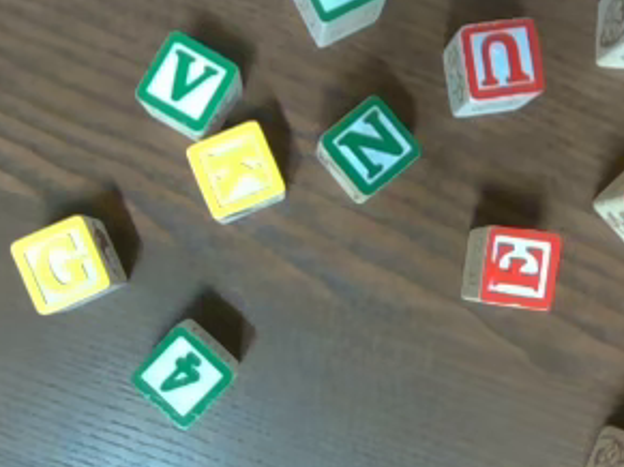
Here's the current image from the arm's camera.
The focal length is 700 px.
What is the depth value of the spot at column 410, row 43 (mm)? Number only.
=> 305
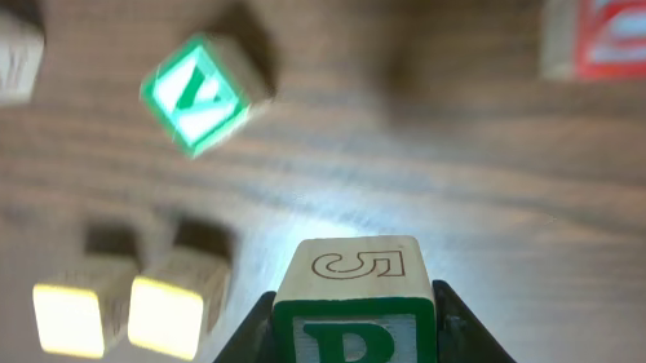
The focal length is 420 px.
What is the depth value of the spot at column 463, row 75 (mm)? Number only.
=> 155
